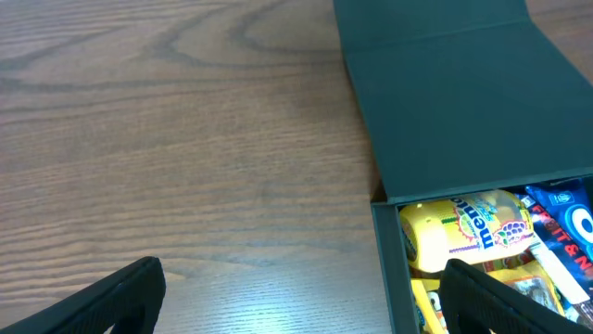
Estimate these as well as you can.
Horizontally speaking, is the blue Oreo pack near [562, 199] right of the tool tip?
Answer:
yes
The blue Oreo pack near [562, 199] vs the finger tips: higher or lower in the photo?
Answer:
higher
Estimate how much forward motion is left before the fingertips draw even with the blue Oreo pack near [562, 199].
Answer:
0.147 m
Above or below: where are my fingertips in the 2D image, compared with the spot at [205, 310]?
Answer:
above
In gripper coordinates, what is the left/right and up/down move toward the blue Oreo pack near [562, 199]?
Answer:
right: 0.226 m and down: 0.064 m
